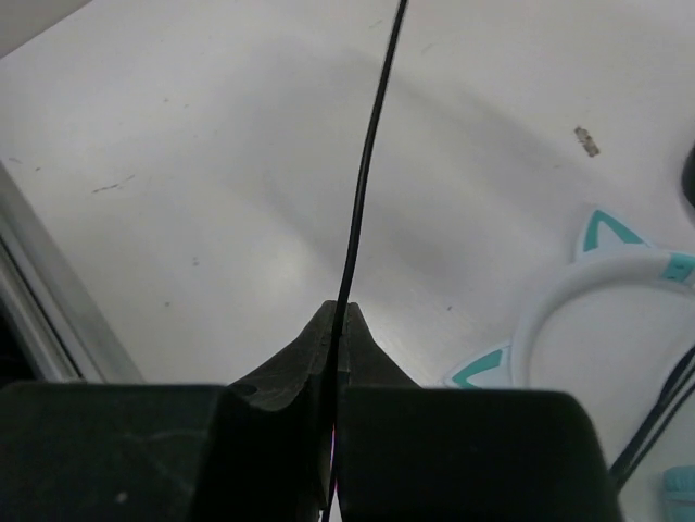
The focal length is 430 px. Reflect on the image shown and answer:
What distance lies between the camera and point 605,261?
0.28m

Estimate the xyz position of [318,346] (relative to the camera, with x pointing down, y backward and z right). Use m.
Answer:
(0.021, -0.101, -0.009)

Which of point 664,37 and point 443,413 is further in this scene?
point 664,37

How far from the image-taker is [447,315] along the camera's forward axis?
0.30 meters

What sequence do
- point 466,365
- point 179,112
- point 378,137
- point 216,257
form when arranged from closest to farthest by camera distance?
point 466,365 < point 216,257 < point 378,137 < point 179,112

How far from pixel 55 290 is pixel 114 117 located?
182 mm

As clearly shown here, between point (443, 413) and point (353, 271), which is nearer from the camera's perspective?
point (443, 413)

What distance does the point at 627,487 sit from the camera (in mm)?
241

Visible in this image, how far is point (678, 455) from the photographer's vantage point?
24.7 cm

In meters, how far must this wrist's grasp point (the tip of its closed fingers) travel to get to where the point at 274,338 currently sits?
0.18

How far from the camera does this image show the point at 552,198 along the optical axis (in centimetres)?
33.3

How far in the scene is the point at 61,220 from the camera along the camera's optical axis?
1.252ft

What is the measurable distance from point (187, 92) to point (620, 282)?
420 mm

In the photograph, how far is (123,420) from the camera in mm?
32

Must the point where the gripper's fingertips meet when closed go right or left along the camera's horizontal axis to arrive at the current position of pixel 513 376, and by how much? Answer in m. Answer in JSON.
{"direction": "right", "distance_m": 0.100}

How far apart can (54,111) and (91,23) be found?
0.13 meters

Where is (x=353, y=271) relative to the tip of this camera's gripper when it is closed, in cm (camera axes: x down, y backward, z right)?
(-0.9, -17.6, 0.3)

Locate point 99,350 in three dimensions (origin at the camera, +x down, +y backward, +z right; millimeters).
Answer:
(72, -329, -201)

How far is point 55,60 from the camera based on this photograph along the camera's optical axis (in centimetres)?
47.2

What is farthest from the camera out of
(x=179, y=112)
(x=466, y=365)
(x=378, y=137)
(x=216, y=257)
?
(x=179, y=112)

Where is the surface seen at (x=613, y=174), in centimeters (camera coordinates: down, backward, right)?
(-6.6, -33.5, 20.3)

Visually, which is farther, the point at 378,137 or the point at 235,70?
the point at 235,70

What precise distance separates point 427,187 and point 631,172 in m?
0.16

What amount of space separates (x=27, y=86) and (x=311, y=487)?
0.57 metres

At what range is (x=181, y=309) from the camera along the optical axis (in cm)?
33.3

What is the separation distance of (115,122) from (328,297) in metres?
0.29

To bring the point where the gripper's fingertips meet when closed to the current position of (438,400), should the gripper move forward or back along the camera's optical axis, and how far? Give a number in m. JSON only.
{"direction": "back", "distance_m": 0.116}
